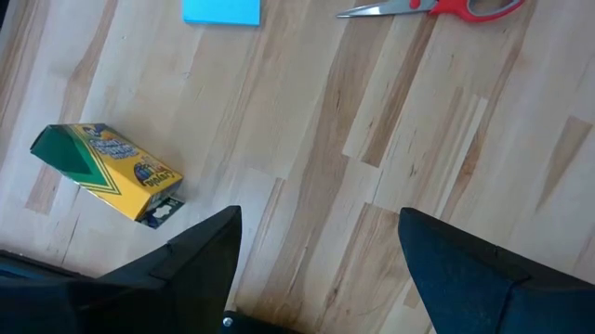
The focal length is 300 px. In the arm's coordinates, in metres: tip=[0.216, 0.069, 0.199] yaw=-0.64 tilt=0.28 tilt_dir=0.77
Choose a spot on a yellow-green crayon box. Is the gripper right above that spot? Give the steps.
Yellow-green crayon box: pixel (85, 149)
Spot straight below the gripper: (300, 173)
Offset right in the image ~ -0.180 m
Offset up in the image ~ 0.028 m
Image right, in the arm's axes = (cos(yaw), sin(yaw)) = (cos(-0.64), sin(-0.64)) = (0.802, -0.597)
Image up, in the arm's axes = (-sin(yaw), cos(yaw)) = (0.597, 0.802)
Move = offset right * image right + offset up * image up = -0.180 * (0.802, -0.597) + 0.028 * (0.597, 0.802) = (-0.128, 0.130) m
New position = tip + move = (0.216, 0.069) + (-0.128, 0.130) = (0.088, 0.199) m
Distance to move = sqrt((-0.128)**2 + 0.130**2) = 0.182 m
Lined up (within 0.02 m)? 0.182 >= 0.02, so no
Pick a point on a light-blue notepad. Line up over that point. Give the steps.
Light-blue notepad: pixel (199, 15)
Spot straight below the gripper: (300, 173)
Offset right in the image ~ -0.102 m
Offset up in the image ~ 0.164 m
Image right, in the arm's axes = (cos(yaw), sin(yaw)) = (cos(-0.64), sin(-0.64)) = (0.802, -0.597)
Image up, in the arm's axes = (-sin(yaw), cos(yaw)) = (0.597, 0.802)
Move = offset right * image right + offset up * image up = -0.102 * (0.802, -0.597) + 0.164 * (0.597, 0.802) = (0.016, 0.192) m
New position = tip + move = (0.216, 0.069) + (0.016, 0.192) = (0.232, 0.261) m
Distance to move = sqrt(0.016**2 + 0.192**2) = 0.193 m
Already lined up (within 0.02 m)? 0.193 >= 0.02, so no
